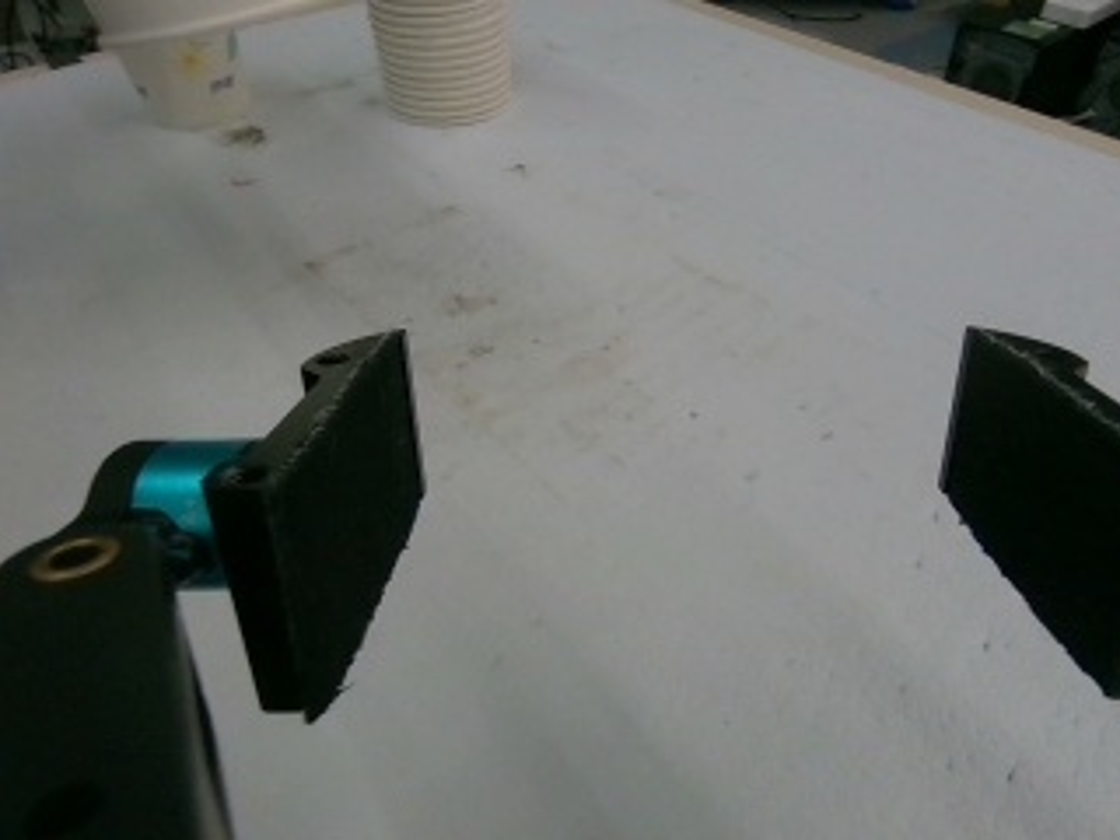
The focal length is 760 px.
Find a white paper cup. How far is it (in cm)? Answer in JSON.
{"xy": [183, 71], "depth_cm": 39.3}
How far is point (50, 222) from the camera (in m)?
0.35
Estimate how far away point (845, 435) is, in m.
0.25
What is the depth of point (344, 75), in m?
0.47
